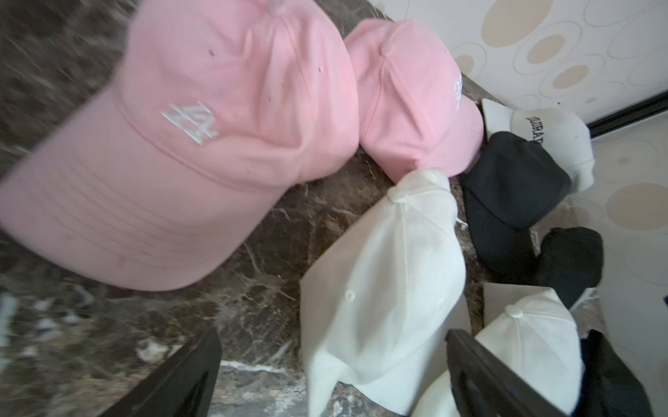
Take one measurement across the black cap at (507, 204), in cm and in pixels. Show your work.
Real size ≈ 18.5 cm
Endpoints: (483, 262), (534, 142)
Size in pixels = sqrt((534 - 483)^2 + (262 - 142)^2) = 130 px
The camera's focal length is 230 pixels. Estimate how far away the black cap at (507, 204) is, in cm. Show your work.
Distance from the camera = focal length * real size / size in pixels = 230 * 18.5 / 130 = 32.7 cm
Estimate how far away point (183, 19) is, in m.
0.17
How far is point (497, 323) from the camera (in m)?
0.23
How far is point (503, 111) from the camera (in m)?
0.49
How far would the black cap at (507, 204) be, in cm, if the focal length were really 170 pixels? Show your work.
Distance from the camera = focal length * real size / size in pixels = 170 * 18.5 / 130 = 24.2 cm
